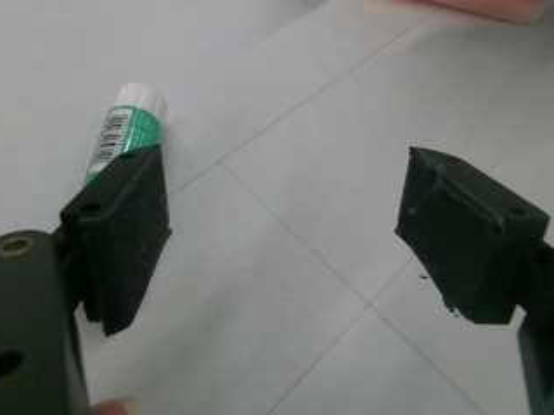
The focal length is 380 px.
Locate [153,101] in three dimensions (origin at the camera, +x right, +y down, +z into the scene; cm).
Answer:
(-5.6, -4.8, 16.6)

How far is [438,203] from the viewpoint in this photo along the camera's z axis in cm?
9.2

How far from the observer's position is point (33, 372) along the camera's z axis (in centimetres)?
4.9

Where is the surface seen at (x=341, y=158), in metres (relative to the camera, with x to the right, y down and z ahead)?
(0.031, -0.024, 0.185)

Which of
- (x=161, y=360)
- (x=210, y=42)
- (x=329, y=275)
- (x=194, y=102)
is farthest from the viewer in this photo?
(x=210, y=42)

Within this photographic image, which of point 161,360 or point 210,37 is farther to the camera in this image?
point 210,37

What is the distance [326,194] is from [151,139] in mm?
82

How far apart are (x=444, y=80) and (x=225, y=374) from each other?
7.63 inches

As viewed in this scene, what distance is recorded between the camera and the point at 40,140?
176 millimetres

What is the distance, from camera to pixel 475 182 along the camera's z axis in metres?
0.09

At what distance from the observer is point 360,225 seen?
16.8cm

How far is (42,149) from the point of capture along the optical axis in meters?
0.17

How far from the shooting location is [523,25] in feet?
0.82

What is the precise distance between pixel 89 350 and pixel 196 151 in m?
0.10

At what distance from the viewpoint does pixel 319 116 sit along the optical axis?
0.647 feet

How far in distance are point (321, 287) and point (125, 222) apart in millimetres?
92

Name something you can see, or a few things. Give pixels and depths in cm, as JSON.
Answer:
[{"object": "green glue stick", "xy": [123, 134], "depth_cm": 15.2}]

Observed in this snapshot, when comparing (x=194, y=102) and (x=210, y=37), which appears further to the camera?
(x=210, y=37)
